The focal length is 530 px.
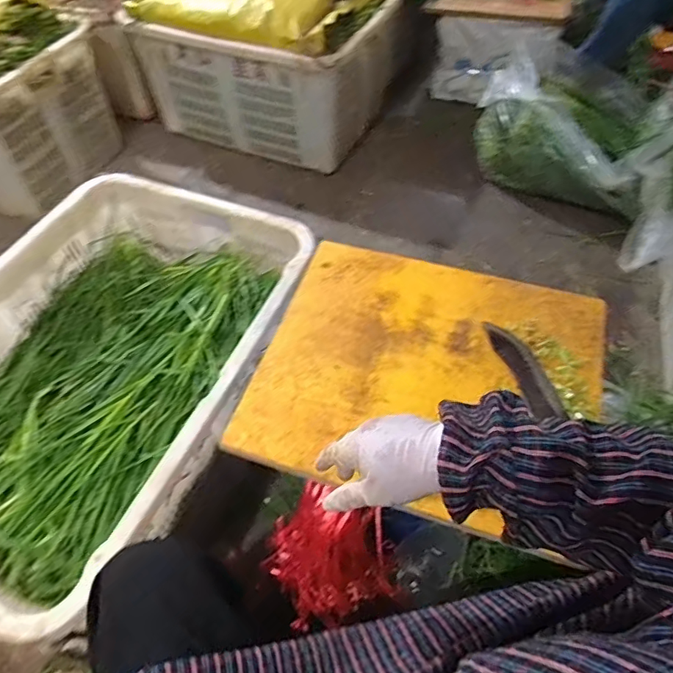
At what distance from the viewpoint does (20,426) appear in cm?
83.8

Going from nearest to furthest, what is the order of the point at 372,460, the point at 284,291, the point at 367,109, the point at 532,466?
1. the point at 532,466
2. the point at 372,460
3. the point at 284,291
4. the point at 367,109

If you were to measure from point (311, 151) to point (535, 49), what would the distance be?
660 millimetres

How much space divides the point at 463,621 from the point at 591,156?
4.025 feet

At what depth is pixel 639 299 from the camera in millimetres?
1379

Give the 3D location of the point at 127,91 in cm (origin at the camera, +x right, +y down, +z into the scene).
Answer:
(-68.2, -80.0, 171.9)

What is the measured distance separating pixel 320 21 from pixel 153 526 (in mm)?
1232

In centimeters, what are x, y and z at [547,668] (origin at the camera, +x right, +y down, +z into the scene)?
(9.1, 14.2, 22.6)

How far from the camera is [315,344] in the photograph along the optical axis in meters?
0.70

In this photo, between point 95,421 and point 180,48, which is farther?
point 180,48

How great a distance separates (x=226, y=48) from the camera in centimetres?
139.0

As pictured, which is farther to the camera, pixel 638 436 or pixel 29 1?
pixel 29 1

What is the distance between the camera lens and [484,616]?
1.653ft

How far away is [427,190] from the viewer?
168.9cm

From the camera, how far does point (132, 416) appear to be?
0.81 m

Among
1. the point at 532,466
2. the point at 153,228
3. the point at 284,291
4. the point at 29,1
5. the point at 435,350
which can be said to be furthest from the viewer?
the point at 29,1

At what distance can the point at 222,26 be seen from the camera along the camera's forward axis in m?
1.35

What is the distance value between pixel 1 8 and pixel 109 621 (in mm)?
1483

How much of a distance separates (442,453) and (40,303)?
33.94 inches

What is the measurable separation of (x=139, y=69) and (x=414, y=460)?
1671mm

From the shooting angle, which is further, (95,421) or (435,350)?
(95,421)

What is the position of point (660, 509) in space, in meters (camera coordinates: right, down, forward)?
(0.206, 0.110, 0.335)

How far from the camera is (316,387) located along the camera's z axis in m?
0.66
